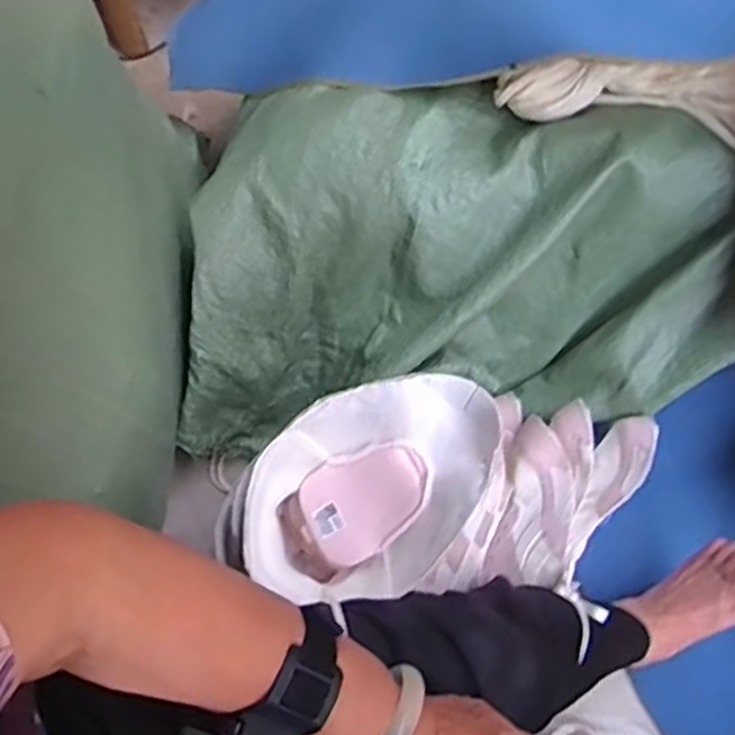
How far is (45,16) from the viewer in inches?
22.07

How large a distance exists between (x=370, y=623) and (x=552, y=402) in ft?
1.41

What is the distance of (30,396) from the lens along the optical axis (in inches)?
21.43

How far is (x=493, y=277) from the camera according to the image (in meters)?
0.74

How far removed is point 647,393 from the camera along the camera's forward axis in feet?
2.65

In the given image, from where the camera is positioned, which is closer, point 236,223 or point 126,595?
point 126,595

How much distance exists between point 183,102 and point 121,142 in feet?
1.53

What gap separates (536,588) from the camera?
2.277ft

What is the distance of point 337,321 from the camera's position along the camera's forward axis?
33.44 inches

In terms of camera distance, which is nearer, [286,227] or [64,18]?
[64,18]

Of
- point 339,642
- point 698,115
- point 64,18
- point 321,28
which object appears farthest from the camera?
point 321,28

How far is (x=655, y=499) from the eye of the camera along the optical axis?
933 mm

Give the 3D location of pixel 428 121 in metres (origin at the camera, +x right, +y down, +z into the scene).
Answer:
(0.063, -0.252, 0.758)

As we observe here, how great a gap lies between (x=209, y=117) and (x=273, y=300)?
0.46m

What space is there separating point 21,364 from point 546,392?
56.6cm

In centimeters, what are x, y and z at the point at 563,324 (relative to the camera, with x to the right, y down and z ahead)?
(22.2, -4.9, 83.6)

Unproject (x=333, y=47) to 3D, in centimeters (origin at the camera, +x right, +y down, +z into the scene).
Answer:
(-3.8, -35.6, 82.3)

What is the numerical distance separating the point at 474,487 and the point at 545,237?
29.1cm

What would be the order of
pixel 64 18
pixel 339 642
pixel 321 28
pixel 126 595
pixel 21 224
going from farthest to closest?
pixel 321 28, pixel 64 18, pixel 21 224, pixel 339 642, pixel 126 595

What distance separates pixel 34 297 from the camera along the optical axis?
54.1 cm

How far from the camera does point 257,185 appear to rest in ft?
2.49

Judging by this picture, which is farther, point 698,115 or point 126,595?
point 698,115

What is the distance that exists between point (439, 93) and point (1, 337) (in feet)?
1.61
